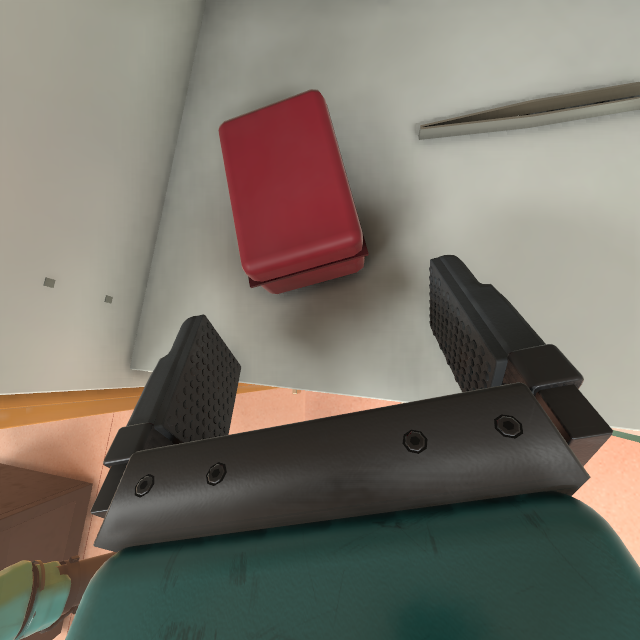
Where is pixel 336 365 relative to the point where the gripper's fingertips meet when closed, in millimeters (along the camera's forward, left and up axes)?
(33, -8, -26)

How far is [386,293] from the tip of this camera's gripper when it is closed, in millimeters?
53

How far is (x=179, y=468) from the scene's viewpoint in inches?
2.64

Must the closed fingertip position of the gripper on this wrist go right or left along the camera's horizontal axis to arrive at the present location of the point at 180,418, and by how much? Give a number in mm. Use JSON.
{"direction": "left", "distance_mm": 47}

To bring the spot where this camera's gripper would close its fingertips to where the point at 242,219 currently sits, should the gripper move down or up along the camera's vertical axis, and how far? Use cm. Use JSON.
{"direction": "up", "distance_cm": 4.8}

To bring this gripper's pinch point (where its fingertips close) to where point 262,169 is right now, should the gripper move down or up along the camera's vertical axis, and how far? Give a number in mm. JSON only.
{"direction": "up", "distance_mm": 74}

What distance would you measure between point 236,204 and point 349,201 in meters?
0.055

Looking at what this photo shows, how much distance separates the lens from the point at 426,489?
5.2cm

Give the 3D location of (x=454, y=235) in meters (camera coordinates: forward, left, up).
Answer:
(0.165, -0.076, 0.048)

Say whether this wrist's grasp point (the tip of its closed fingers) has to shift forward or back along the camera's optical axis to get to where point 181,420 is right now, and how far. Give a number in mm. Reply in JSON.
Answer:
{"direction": "back", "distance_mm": 36}

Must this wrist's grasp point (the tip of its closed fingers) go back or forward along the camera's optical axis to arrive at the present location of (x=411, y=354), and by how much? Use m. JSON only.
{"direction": "forward", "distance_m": 0.026}

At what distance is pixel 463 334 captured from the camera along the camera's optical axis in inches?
3.70

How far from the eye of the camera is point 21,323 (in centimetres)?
12.9

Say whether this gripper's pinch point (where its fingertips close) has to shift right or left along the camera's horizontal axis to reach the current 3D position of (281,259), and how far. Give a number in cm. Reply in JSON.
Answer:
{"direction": "left", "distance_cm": 1.9}

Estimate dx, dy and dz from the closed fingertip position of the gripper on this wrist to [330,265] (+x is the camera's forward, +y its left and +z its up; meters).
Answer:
(0.014, -0.004, 0.027)

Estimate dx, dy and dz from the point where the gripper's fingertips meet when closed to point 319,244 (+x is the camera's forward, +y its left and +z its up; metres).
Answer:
(0.000, 0.001, 0.034)

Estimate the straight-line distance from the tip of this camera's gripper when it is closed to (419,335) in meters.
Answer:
0.061

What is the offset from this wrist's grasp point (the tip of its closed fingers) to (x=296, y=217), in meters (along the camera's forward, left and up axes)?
(0.003, 0.012, 0.048)

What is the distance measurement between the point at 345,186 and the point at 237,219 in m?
0.054

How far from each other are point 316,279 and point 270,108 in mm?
90
